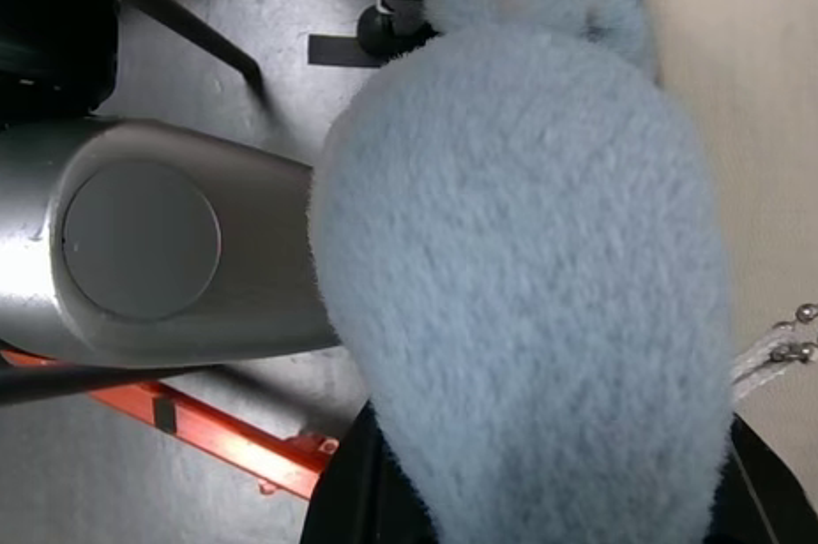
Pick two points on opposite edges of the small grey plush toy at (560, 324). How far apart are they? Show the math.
True size ≈ 3.5 cm
Edge pixels: (360, 367), (727, 289)
Size in the image = √((727 - 360)² + (367 - 289)²) = 375 px
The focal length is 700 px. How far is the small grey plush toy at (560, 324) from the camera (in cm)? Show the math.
Depth = focal length · true size / size in the image = 700 · 3.5 / 375 = 6.5 cm
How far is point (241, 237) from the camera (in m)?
0.27
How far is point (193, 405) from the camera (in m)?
0.91
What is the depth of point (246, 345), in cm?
29.4
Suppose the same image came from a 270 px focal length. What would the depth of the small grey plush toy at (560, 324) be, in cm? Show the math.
Depth = focal length · true size / size in the image = 270 · 3.5 / 375 = 2.5 cm
